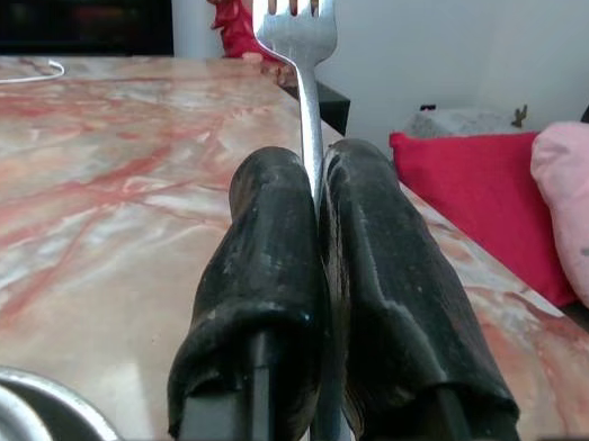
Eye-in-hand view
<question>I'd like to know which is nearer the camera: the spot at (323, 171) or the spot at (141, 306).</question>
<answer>spot at (323, 171)</answer>
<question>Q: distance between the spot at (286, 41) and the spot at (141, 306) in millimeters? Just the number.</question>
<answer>216</answer>
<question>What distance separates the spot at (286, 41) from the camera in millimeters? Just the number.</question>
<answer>116</answer>
